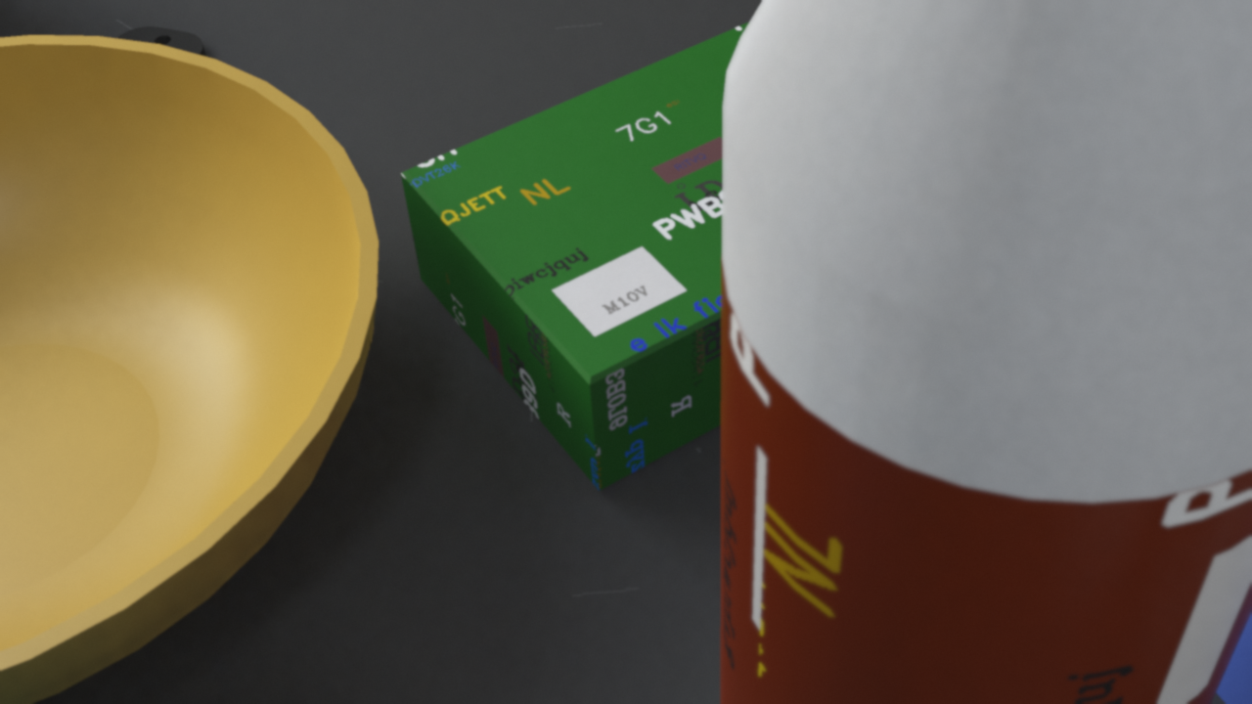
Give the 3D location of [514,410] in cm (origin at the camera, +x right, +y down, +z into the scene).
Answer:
(-2.1, 1.1, 28.6)

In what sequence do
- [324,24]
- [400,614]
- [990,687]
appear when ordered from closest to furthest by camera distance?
[990,687] → [400,614] → [324,24]

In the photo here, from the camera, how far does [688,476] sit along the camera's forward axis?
0.27 meters

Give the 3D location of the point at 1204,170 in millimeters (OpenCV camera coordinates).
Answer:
(41, -13, 110)

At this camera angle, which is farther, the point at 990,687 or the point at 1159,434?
the point at 990,687

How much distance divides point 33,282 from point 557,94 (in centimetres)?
12.0

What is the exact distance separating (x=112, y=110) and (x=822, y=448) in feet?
0.69

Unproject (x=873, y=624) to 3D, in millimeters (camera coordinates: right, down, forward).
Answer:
(24, 26, 150)

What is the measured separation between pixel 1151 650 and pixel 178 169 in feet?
0.71

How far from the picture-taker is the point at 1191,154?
109 mm

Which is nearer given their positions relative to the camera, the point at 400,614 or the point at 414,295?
the point at 400,614

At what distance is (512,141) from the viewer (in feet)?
0.97

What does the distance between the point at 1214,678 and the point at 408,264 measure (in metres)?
0.19

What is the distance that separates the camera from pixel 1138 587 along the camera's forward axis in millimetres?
138

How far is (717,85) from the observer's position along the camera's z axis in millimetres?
304

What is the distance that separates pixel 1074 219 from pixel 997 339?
11 millimetres

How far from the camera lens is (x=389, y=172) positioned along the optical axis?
0.34 metres

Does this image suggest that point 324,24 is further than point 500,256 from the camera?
Yes

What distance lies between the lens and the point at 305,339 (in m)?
0.28

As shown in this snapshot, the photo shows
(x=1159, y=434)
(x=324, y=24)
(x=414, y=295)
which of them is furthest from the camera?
(x=324, y=24)

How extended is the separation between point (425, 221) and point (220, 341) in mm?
45

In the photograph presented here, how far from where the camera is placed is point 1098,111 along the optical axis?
0.11 metres

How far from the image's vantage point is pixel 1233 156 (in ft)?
0.36
